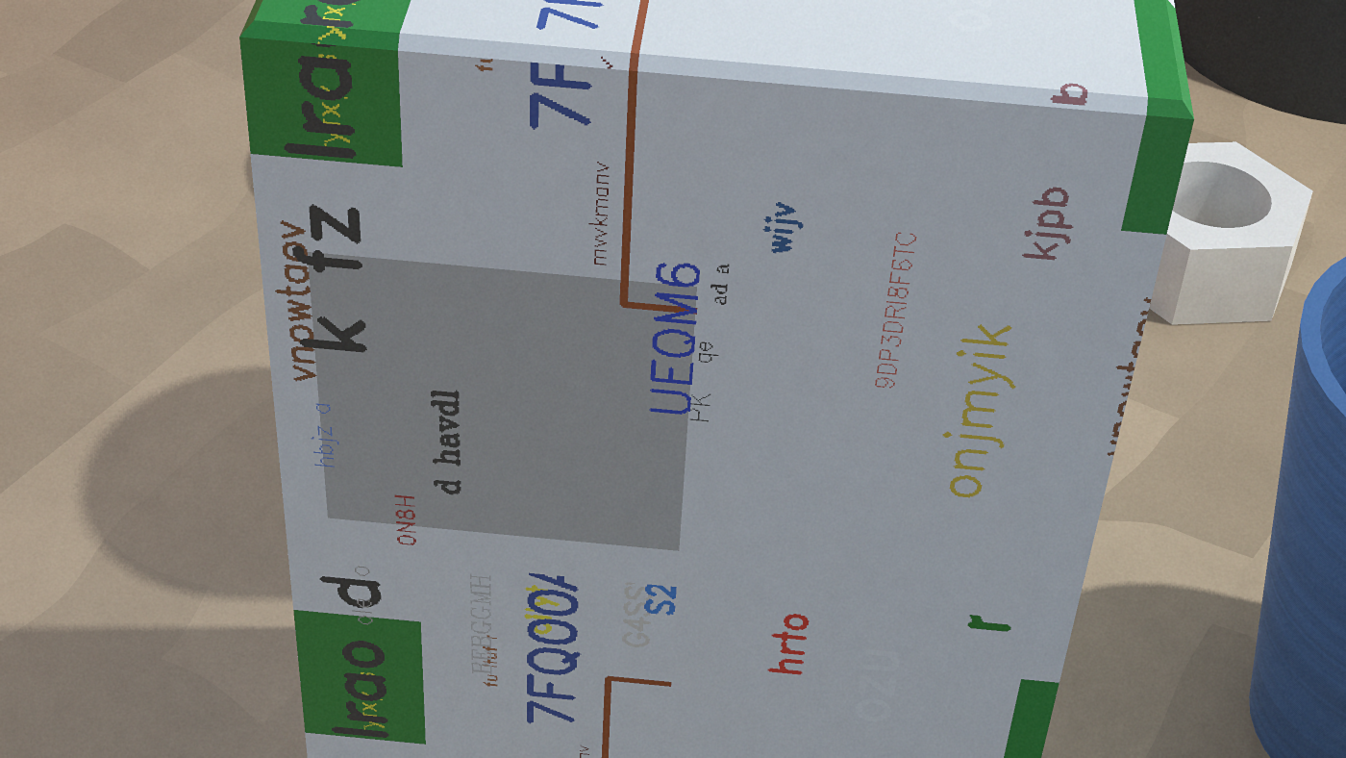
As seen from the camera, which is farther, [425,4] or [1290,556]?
[1290,556]

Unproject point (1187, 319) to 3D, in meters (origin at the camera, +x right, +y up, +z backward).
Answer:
(0.110, 0.013, -0.469)

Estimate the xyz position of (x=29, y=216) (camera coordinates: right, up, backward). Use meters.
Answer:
(-0.141, 0.035, -0.480)

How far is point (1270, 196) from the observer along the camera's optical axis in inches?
18.61

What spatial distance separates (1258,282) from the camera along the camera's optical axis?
46.5 cm

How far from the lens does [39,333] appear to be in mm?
451

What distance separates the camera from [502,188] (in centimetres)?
14.3

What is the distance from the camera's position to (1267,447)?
1.448 ft

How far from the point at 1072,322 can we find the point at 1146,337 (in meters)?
0.329

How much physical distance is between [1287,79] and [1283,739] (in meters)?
0.212

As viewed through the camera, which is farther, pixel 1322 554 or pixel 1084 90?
pixel 1322 554

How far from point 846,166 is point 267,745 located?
0.256 m

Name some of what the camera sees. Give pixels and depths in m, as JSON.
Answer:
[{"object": "nut", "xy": [1229, 258], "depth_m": 0.459}]

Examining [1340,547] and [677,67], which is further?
[1340,547]

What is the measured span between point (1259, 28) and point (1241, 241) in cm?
9.1

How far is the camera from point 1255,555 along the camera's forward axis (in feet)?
1.370

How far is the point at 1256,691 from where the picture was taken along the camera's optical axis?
0.381 meters

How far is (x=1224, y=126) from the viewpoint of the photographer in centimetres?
53.0
